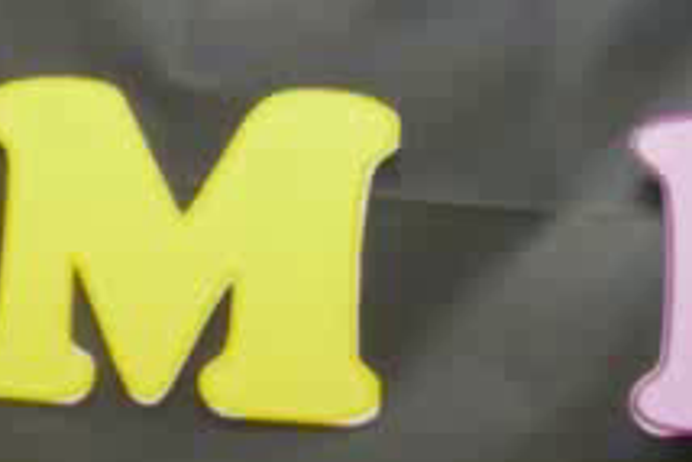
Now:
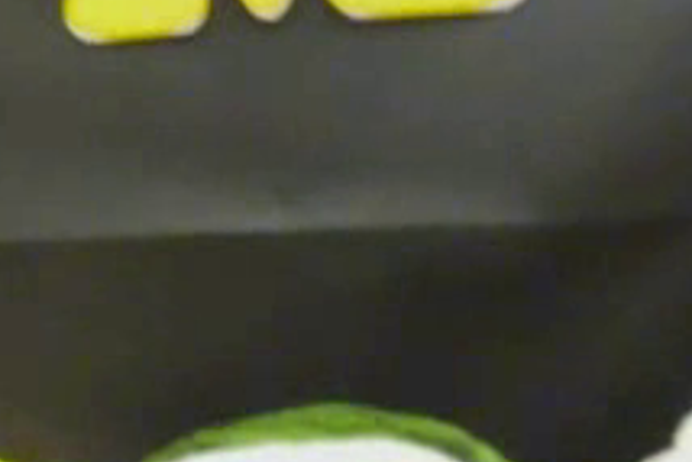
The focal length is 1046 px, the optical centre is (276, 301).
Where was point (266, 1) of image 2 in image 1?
[146, 387]
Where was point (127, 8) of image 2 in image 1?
[20, 370]
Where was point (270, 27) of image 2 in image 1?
[144, 410]
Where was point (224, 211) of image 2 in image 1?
out of view
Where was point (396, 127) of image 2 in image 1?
out of view
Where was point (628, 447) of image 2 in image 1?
out of view
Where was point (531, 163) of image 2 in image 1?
out of view
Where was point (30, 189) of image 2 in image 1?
out of view
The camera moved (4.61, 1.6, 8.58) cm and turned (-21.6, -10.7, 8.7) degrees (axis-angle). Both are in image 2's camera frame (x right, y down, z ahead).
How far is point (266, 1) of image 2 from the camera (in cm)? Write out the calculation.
Match in image 1: (146, 387)
Lens distortion: too large to triangulate
Depth ≈ 75.1 cm
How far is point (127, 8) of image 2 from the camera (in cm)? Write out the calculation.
Match in image 1: (20, 370)
Lens distortion: too large to triangulate
Depth ≈ 77.2 cm
